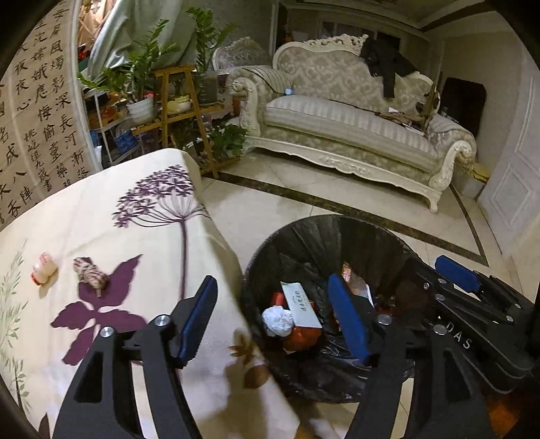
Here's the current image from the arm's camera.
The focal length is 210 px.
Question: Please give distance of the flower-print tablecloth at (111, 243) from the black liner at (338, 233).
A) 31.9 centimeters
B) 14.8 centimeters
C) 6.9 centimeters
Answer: A

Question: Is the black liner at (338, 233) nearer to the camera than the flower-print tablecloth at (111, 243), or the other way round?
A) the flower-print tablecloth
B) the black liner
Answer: A

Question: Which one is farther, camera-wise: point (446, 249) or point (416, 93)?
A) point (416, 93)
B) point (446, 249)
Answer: A

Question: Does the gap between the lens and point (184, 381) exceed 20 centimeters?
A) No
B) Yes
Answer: A

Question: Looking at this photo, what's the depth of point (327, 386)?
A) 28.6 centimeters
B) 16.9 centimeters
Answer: B

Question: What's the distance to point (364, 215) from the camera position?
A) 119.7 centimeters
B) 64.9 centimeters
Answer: A

